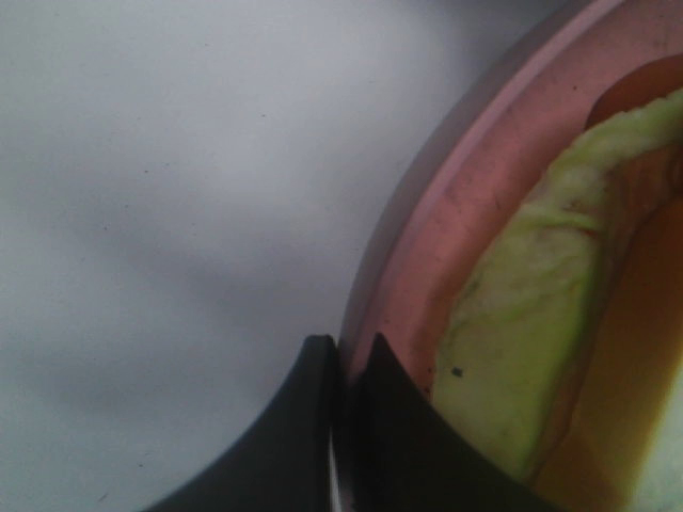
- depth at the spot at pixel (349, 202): 9.1 in
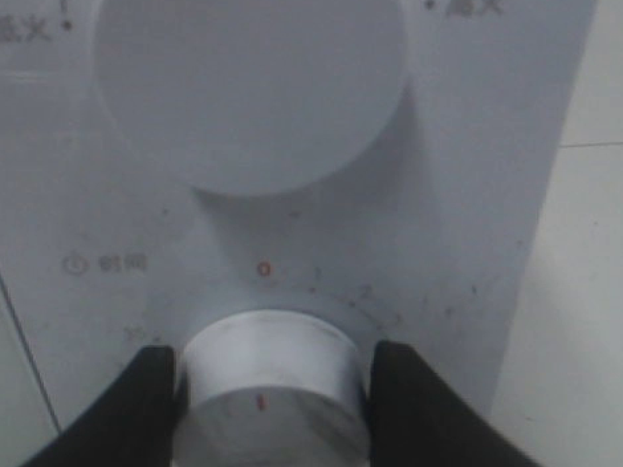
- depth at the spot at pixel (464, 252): 4.7 in
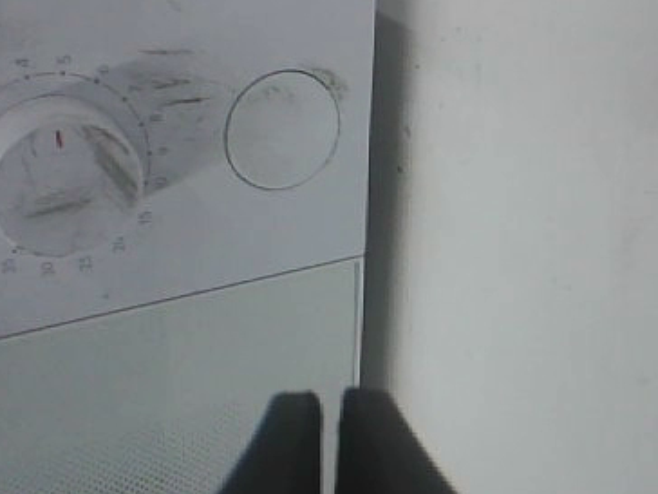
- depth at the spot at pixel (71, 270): 9.6 in
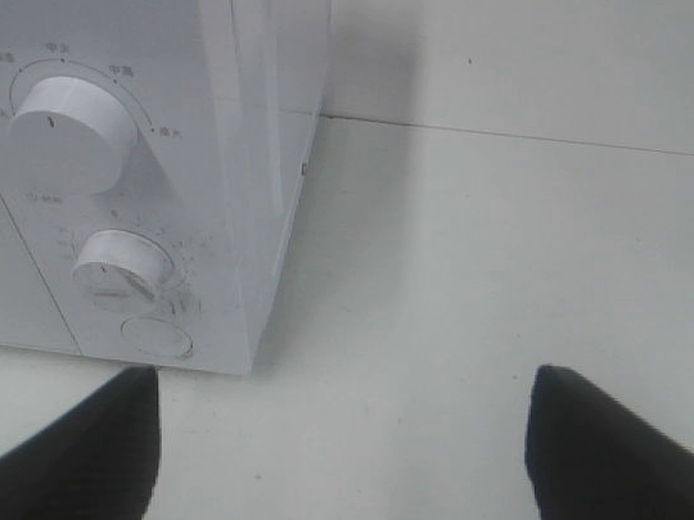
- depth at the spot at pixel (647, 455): 3.4 in
